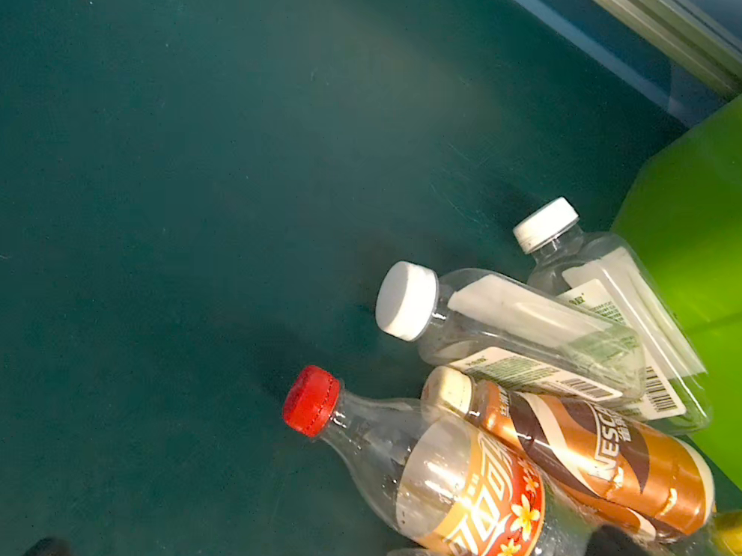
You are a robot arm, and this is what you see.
The arm's lateral step to align the jaws with the brown bottle @ (620, 466) is 163 millimetres right.
To be level with the brown bottle @ (620, 466), the gripper must still advance 131 millimetres.
